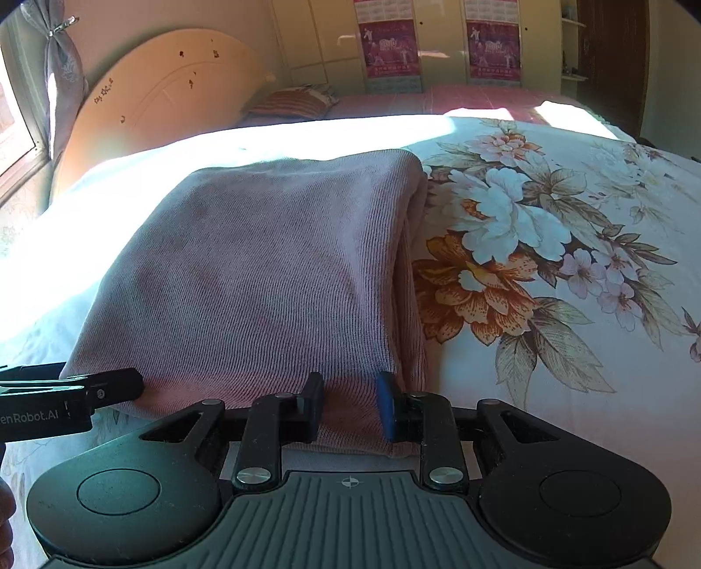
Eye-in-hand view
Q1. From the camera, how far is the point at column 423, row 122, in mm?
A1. about 399mm

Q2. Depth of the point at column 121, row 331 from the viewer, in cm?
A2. about 17.0cm

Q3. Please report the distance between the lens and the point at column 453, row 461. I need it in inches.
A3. about 2.4in

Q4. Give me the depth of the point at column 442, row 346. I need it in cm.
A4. about 17.4cm

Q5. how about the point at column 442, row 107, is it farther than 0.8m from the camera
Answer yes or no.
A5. yes

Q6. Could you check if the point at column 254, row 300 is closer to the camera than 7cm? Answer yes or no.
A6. no

